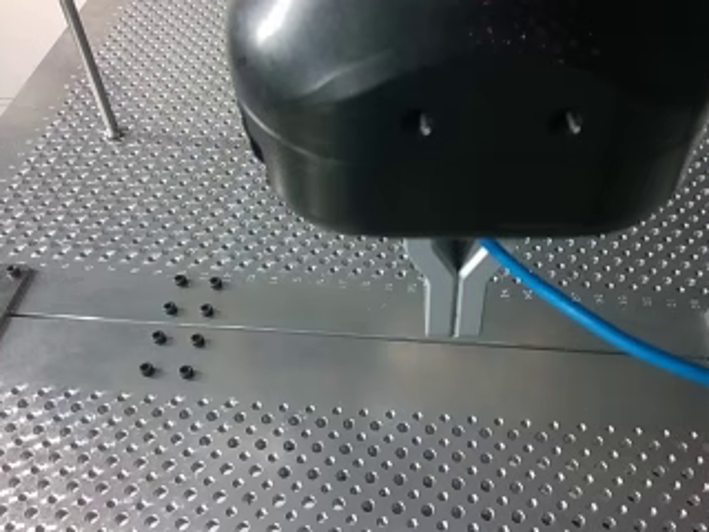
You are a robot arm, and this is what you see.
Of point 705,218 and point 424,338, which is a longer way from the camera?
Point 705,218
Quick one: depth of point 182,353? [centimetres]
About 53.7 cm
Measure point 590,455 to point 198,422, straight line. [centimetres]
About 28.3 cm
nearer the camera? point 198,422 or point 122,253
Point 198,422
